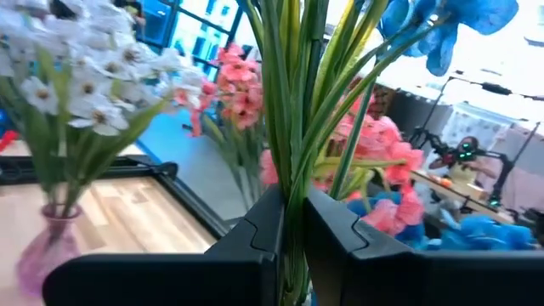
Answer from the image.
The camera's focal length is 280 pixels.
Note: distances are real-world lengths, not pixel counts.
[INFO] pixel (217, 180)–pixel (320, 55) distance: 275.4cm
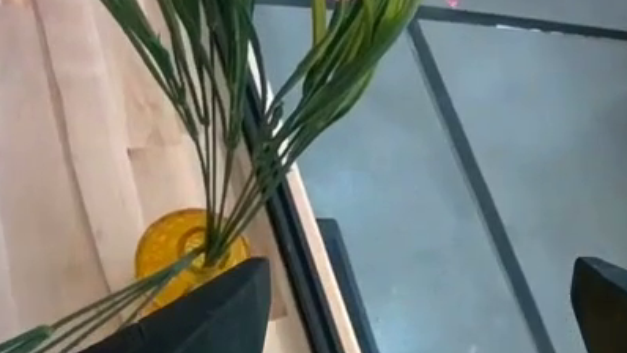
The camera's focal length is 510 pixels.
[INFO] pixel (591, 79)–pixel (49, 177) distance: 244.9cm
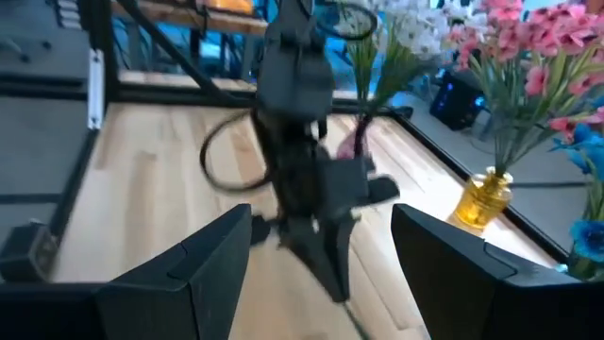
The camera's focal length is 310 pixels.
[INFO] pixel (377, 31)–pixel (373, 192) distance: 28.1cm
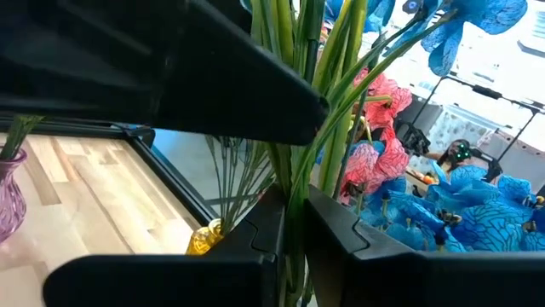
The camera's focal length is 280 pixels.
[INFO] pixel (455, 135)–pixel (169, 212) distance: 367.8cm
